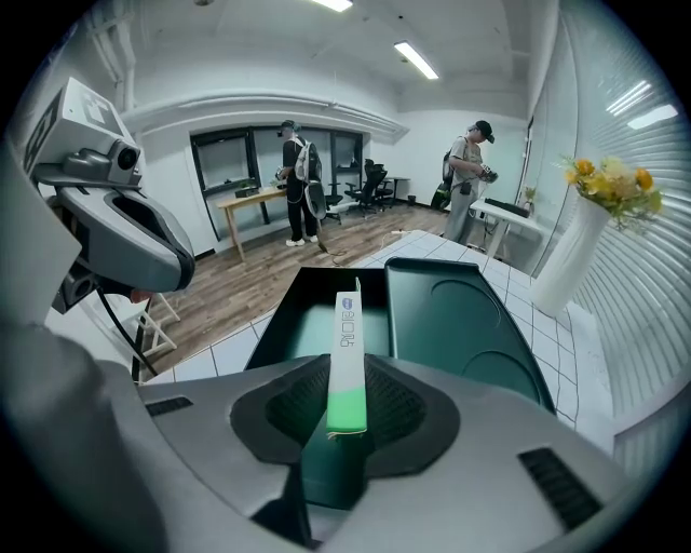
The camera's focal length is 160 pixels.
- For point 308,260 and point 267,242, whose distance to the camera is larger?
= point 267,242
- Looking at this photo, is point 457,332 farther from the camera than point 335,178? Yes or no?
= No.
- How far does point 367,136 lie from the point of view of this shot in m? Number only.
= 3.22
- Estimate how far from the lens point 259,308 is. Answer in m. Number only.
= 1.29
